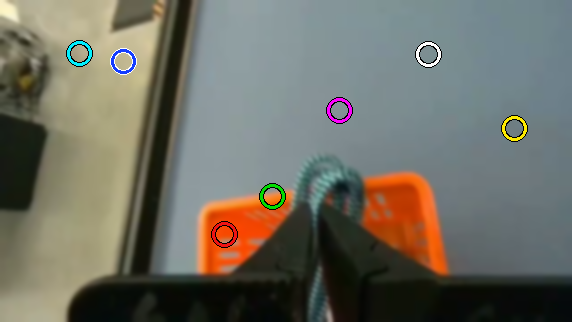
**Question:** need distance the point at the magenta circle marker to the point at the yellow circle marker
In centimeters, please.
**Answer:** A straight line from the point at the magenta circle marker to the point at the yellow circle marker would be 9.4 centimetres long.

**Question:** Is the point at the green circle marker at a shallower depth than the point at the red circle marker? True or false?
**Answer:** True

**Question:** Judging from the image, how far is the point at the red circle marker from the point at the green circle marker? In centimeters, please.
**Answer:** The distance of the point at the red circle marker from the point at the green circle marker is about 4.0 centimetres.

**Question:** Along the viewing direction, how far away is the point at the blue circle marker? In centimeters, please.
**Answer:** The z-distance from the camera to the point at the blue circle marker is 215.9 centimetres.

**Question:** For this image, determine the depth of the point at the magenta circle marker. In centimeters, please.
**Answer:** The point at the magenta circle marker sits 18.9 centimetres from the camera.

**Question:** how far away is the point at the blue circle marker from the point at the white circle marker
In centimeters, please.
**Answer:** Taking depth into account, the point at the white circle marker and the point at the blue circle marker are 249.0 centimetres apart.

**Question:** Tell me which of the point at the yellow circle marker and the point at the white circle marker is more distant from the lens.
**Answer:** Of the point at the yellow circle marker and the point at the white circle marker, the one farther from the camera is the point at the white circle marker.

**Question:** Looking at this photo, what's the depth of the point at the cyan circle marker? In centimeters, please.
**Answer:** The point at the cyan circle marker has a depth from the camera of 246.0 centimetres.

